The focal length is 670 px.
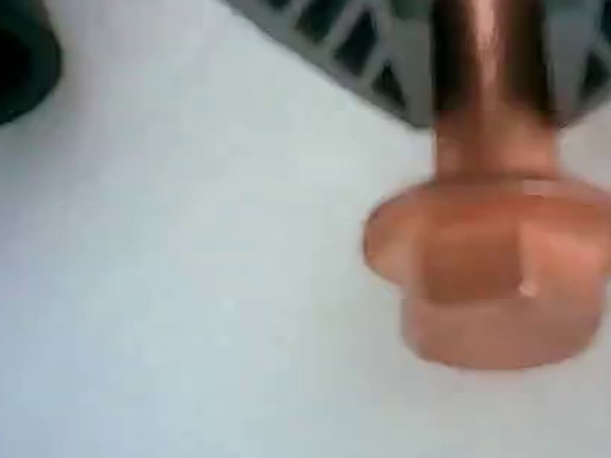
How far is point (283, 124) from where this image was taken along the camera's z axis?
0.404 ft

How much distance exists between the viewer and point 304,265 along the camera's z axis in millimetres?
132

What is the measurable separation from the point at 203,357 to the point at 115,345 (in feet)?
0.056

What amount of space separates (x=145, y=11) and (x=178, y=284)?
49mm

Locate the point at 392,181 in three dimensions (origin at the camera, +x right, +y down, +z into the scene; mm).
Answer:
(17, -9, 133)

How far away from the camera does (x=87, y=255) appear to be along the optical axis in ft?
0.387

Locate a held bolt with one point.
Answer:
[499, 265]

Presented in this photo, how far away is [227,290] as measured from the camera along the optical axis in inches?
5.06

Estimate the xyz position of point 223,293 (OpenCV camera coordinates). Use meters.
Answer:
(-0.016, 0.012, 0.128)

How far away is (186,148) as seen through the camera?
0.119m

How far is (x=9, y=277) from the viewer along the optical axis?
11.5cm

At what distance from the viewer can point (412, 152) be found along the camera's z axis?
0.133 m

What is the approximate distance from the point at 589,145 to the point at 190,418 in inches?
4.01

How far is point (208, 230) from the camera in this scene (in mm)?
124

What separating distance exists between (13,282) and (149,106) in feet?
0.126
